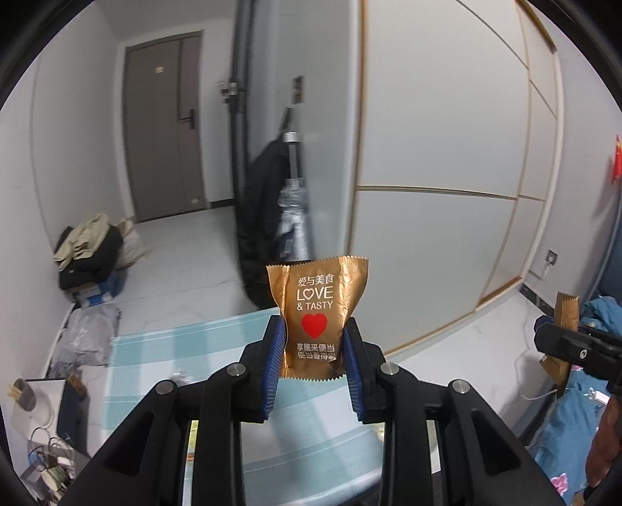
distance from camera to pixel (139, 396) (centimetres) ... 28
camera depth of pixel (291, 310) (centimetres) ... 11
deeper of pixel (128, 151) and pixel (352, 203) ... pixel (128, 151)
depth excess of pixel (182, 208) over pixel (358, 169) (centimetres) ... 181
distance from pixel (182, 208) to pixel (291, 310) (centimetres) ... 251
